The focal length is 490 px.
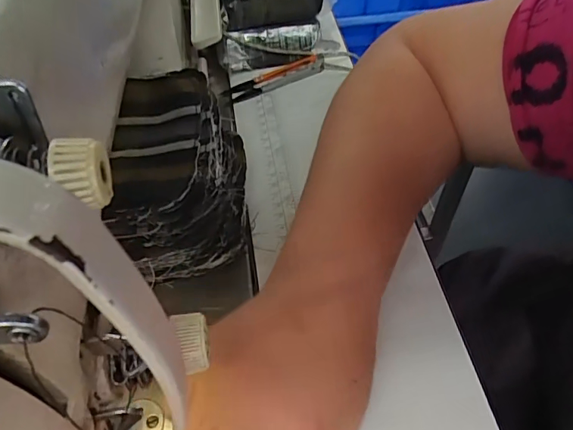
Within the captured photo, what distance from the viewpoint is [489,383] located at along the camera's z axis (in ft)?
1.326

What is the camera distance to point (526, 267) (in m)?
0.450

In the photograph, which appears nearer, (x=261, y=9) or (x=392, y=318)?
(x=392, y=318)

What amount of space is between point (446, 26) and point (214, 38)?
17.0 centimetres

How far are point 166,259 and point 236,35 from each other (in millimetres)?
241

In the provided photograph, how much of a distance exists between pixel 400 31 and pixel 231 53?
6.05 inches

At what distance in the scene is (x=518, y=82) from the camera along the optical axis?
28.8 cm

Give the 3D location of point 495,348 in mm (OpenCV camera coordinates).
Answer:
(177, 113, 412)

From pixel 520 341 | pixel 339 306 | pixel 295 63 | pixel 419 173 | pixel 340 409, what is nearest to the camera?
pixel 340 409

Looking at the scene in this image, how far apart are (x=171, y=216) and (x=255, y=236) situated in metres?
0.082

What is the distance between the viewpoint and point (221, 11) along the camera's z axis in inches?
16.09

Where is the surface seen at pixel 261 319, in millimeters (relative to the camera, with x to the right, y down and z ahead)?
(-12, 51, 239)

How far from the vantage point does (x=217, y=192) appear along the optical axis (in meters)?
0.275

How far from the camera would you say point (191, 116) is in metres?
0.304

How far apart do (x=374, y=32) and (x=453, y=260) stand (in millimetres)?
313

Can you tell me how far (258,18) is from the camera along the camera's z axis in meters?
0.438

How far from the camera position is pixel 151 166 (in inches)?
11.30

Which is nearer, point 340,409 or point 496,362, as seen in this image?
point 340,409

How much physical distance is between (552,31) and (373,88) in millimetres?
111

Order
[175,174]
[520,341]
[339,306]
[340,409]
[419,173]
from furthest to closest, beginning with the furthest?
1. [520,341]
2. [419,173]
3. [175,174]
4. [339,306]
5. [340,409]

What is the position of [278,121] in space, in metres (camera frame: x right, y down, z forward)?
(-0.007, -0.080, 0.415)

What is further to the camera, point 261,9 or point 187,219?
point 261,9

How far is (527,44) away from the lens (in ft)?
0.924
